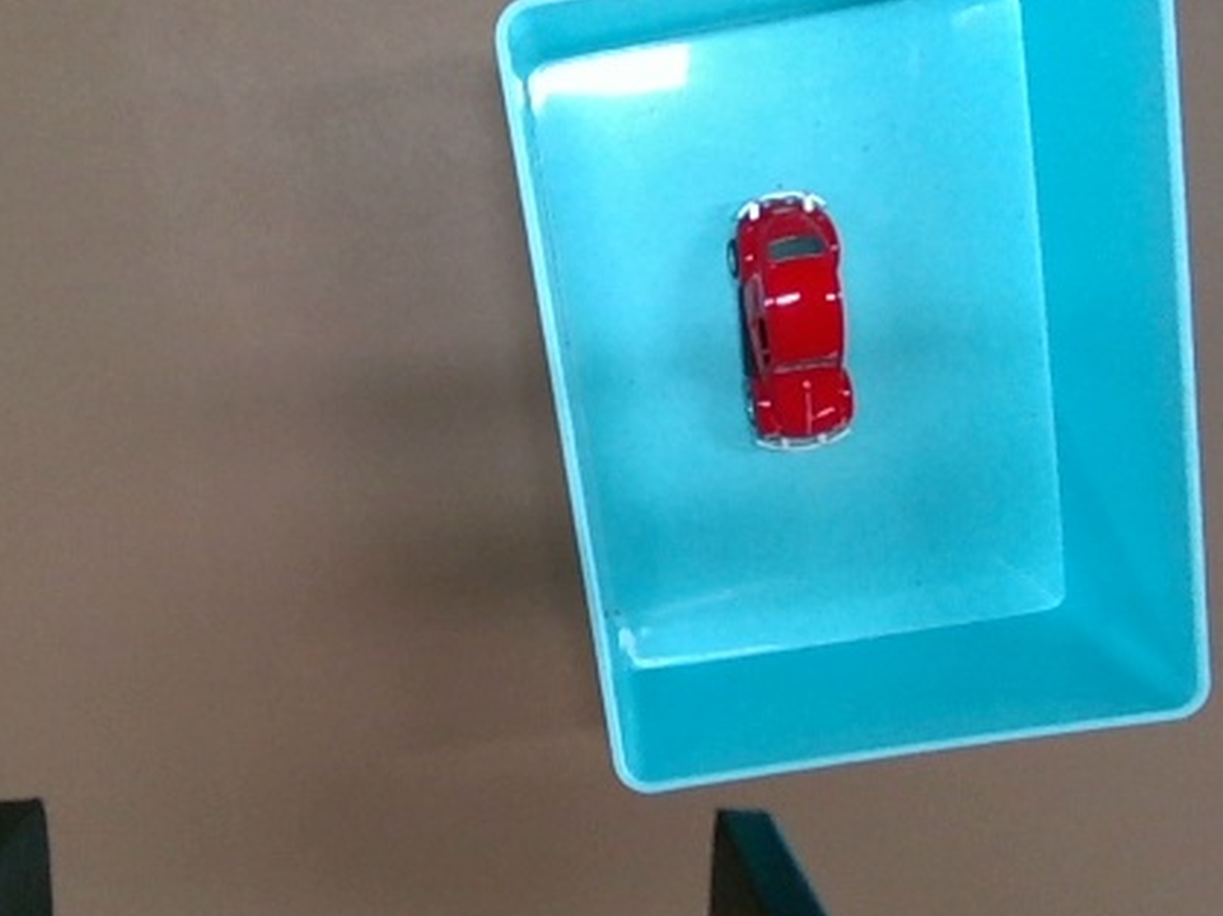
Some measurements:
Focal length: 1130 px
Tell me if the toy would slide into a 0.08 meters opening without touching the sides. -> yes
Sanity check: how long is the toy really? Round it. -> Around 0.11 meters, longest side.
How much distance separates the camera from the toy? Round it. -> I'd say 0.49 meters.
Find the real distance, not the image one, between the box at pixel (1119, 307) and the toy at pixel (795, 319). Round it. -> It's about 0.13 meters.
